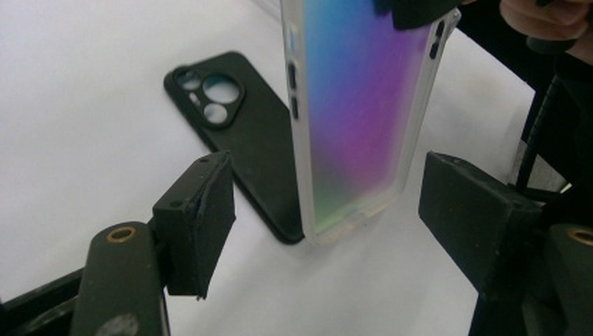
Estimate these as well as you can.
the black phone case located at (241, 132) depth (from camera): 23.4 cm.
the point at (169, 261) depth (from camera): 6.9 cm.
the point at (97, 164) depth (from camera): 19.9 cm.
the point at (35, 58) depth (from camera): 21.6 cm.
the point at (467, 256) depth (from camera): 8.4 cm.
